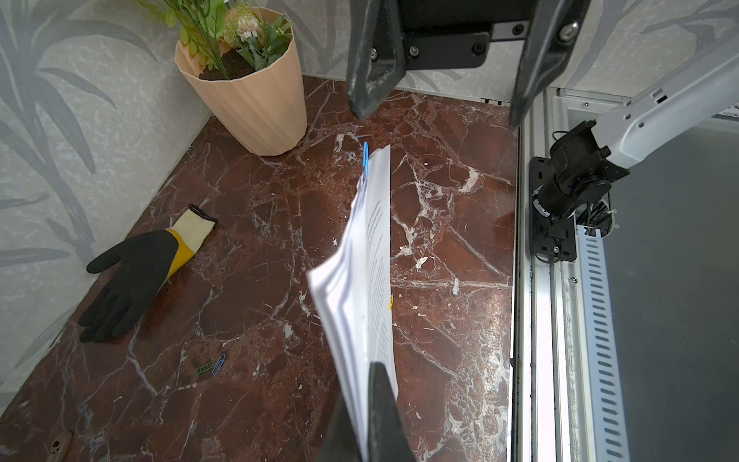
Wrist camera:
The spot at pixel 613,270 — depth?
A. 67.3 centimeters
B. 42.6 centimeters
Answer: B.
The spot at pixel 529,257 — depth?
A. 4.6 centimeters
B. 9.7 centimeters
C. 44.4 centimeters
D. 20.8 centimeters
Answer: C.
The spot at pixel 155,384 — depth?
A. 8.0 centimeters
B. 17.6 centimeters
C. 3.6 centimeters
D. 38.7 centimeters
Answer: D.
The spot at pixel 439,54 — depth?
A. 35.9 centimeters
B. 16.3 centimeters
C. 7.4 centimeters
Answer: B.
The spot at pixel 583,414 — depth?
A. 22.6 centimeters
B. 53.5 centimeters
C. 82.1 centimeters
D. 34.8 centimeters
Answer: D.
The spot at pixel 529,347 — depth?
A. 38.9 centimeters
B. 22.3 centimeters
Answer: A.
